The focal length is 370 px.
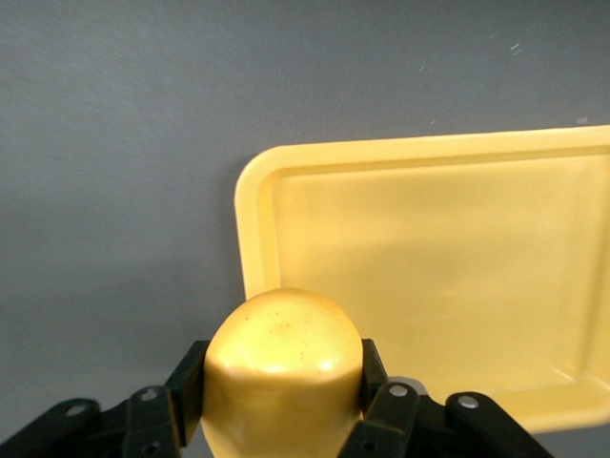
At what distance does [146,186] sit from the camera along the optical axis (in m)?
0.269

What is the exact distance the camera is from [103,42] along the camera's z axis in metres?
0.241

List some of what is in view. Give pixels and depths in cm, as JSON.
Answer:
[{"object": "potato", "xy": [283, 366], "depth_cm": 12.1}]

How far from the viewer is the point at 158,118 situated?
257 mm

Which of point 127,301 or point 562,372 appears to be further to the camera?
point 562,372

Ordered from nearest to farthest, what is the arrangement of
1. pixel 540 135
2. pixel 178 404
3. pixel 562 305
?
pixel 178 404 → pixel 540 135 → pixel 562 305

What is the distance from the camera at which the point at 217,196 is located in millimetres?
275

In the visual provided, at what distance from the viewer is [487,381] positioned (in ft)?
1.121

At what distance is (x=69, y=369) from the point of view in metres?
0.302

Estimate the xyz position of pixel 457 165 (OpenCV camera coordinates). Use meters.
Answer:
(0.115, -0.052, 0.283)

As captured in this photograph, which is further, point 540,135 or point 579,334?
point 579,334

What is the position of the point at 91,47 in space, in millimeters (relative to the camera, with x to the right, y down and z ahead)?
(-142, -122, 241)

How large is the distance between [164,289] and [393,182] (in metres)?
0.197

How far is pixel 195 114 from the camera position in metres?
0.259

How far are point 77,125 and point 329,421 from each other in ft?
0.827

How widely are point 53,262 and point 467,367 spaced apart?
1.173ft

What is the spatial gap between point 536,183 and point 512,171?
2.4cm

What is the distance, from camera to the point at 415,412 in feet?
0.338
